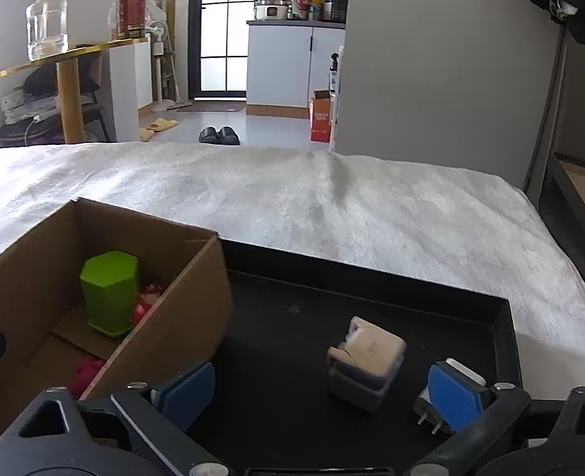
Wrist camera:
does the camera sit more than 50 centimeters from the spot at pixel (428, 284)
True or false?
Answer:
False
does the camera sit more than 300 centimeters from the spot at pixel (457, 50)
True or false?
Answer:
False
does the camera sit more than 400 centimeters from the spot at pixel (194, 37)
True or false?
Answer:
False
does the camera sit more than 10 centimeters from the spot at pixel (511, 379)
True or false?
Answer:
True
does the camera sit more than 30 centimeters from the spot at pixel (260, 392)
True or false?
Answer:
False
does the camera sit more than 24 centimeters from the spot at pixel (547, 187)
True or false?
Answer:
True
